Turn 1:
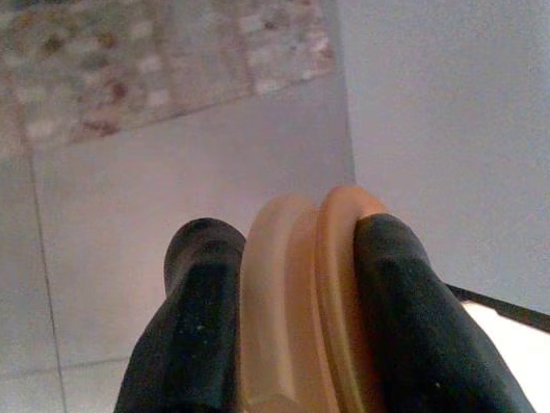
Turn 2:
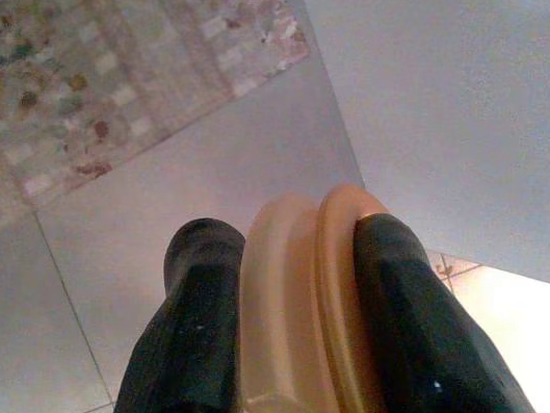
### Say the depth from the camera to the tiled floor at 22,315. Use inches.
Around 25.9in

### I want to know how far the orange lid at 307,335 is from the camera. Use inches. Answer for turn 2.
Around 2.6in

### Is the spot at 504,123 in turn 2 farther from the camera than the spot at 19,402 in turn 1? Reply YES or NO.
NO

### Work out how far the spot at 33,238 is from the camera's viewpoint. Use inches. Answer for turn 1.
Around 25.3in

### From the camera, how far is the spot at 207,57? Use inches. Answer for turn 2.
Around 24.4in

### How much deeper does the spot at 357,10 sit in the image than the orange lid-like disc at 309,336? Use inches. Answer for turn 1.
Around 23.3in

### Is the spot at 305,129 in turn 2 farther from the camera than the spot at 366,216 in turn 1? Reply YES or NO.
YES

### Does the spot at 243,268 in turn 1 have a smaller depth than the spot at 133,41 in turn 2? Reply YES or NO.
YES

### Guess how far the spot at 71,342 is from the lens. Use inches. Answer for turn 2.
Around 26.3in

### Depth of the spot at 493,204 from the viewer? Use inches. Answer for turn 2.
Around 13.1in

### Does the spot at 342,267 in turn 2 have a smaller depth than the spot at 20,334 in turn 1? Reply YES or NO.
YES

